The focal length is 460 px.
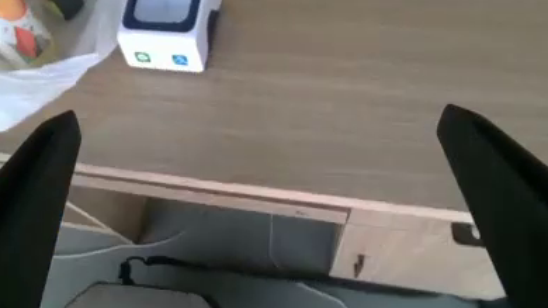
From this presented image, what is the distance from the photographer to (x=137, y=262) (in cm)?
112.2

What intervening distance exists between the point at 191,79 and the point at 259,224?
0.690m

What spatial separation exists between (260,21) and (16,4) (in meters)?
0.267

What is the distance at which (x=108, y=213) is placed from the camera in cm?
97.9

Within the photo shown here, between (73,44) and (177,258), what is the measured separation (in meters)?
0.688

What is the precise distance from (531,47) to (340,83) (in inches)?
7.29

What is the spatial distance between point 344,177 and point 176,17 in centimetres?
23.4

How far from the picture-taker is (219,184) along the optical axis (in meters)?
0.434

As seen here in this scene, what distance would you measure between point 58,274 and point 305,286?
2.012ft

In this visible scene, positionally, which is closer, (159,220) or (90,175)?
(90,175)

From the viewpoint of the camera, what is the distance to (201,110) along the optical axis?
18.41 inches

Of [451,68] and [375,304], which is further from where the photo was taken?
[375,304]

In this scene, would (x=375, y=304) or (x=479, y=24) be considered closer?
(x=479, y=24)

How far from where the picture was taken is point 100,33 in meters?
0.466

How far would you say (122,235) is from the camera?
105.9cm

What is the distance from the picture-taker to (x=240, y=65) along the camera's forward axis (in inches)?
19.23

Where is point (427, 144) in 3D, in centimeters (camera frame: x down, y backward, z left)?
(-0.9, -43.6, -13.8)

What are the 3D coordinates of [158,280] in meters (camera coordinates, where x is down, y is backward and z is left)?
(0.312, -1.116, 0.286)

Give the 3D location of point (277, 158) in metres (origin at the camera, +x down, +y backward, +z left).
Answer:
(0.004, -0.439, -0.003)

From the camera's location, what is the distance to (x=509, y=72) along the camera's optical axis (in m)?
0.463

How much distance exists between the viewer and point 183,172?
0.438m
